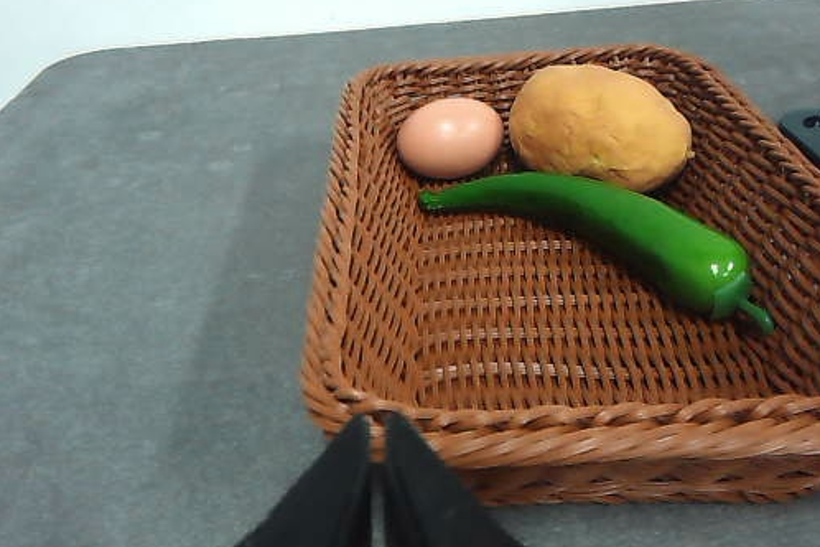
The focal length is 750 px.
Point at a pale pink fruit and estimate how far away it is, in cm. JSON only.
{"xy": [451, 137], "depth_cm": 39.8}
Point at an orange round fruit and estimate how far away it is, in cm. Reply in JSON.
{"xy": [600, 124], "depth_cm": 35.7}
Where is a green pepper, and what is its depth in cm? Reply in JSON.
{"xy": [613, 233], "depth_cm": 32.2}
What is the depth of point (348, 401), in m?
0.207
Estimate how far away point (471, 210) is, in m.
0.385
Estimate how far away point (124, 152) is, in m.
0.507
